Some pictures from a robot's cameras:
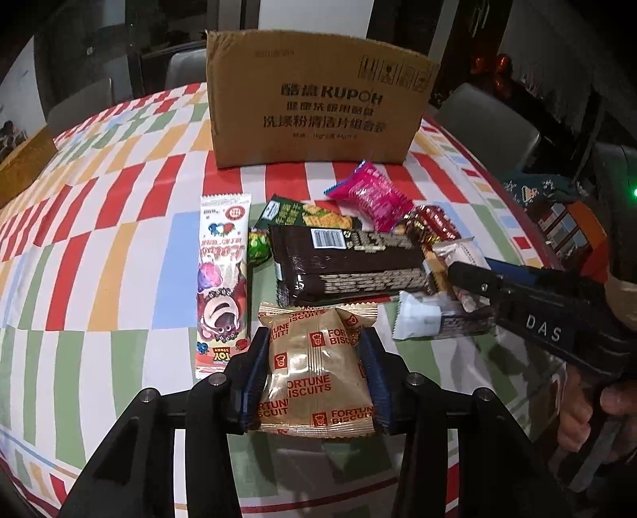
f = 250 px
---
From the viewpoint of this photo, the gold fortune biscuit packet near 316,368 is 9cm away.
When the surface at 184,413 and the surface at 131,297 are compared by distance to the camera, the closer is the surface at 184,413.
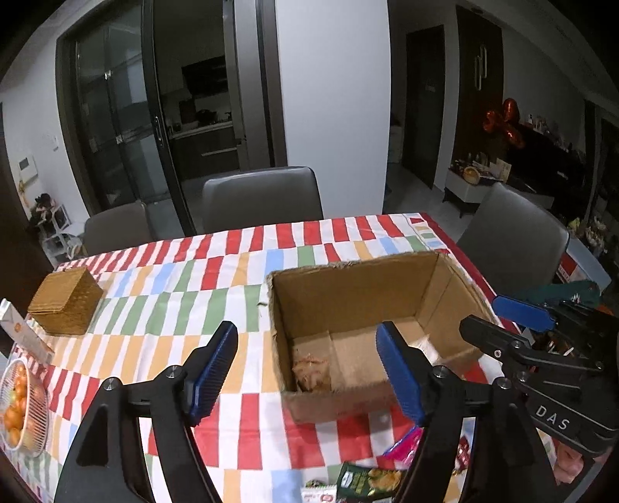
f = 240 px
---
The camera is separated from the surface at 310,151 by 122cm.
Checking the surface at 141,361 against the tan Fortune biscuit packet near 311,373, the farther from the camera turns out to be the surface at 141,361.
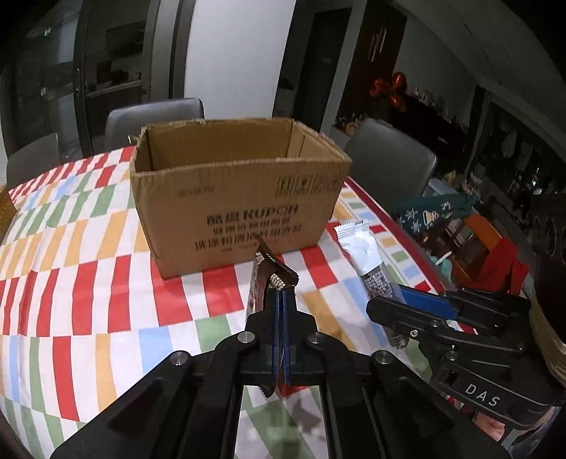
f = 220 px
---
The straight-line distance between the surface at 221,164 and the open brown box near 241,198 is 4cm.
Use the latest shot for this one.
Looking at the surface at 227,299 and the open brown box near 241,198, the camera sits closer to the open brown box near 241,198.
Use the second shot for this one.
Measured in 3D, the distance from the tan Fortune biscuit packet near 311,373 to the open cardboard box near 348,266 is 14cm.
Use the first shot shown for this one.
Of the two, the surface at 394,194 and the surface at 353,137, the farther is the surface at 353,137.
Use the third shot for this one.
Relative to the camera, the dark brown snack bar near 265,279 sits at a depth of 14cm.
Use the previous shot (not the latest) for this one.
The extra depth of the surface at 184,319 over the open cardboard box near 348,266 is 13cm.
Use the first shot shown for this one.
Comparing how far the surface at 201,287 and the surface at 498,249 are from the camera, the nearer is the surface at 201,287.
